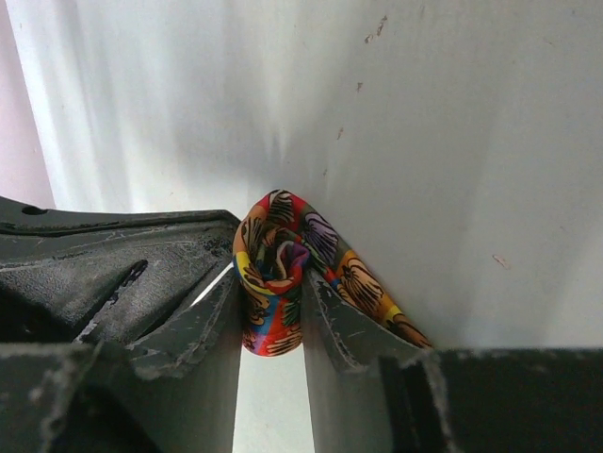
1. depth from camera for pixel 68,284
13.7cm
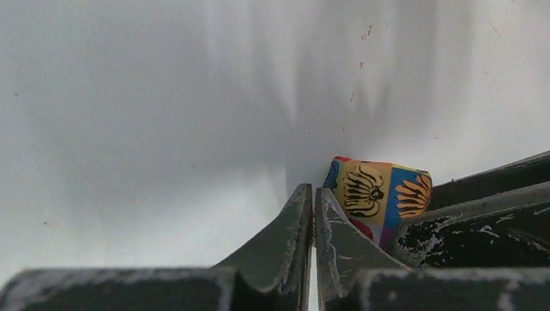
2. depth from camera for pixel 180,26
14.0cm
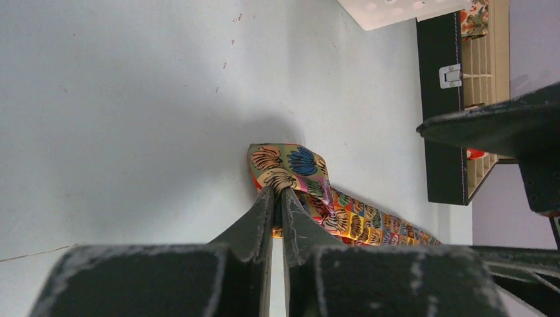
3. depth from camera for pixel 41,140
9.8cm
